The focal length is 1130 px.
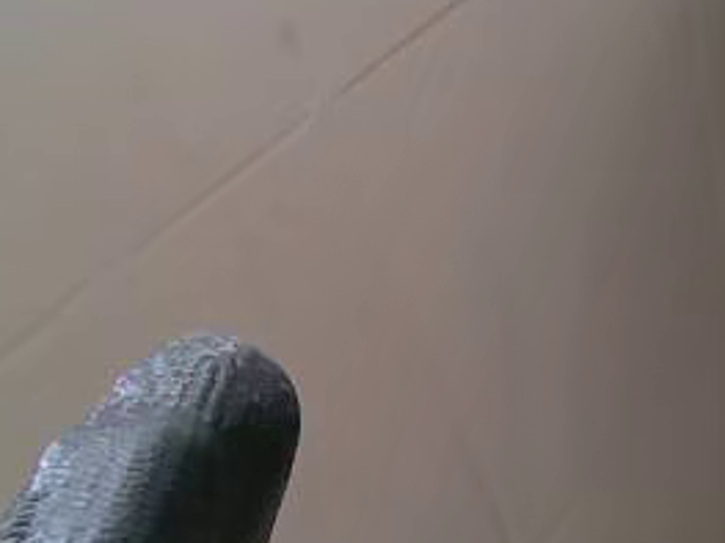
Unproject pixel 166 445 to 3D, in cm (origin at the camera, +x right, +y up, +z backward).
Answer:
(-1.3, -1.2, -8.1)

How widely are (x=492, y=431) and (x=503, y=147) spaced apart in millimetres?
118

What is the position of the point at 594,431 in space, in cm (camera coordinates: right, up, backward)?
(10.7, -7.4, -51.0)

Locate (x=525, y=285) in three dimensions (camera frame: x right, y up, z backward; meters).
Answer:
(0.066, -0.006, -0.450)

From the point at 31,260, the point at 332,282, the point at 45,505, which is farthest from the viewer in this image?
the point at 332,282

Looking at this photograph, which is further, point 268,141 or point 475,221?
point 475,221

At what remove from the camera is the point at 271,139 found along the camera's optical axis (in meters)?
0.35

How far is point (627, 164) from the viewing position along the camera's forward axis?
0.48m

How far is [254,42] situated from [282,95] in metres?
0.02

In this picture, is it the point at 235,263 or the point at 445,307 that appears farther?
the point at 445,307

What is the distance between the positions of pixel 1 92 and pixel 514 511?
11.29 inches

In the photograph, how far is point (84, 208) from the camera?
314mm

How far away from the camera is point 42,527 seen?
0.241 ft

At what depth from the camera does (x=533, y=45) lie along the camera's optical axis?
421 millimetres

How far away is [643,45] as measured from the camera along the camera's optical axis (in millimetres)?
465

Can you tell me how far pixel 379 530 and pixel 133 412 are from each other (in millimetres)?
353

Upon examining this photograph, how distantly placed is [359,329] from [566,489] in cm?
16.5

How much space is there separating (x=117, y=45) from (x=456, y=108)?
0.13 metres

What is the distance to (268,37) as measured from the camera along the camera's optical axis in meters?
0.34

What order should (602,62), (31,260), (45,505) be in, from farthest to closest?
(602,62) > (31,260) > (45,505)

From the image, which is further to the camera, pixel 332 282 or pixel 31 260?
pixel 332 282

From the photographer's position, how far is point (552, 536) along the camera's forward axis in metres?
0.51

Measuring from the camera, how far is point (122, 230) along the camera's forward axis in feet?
1.06
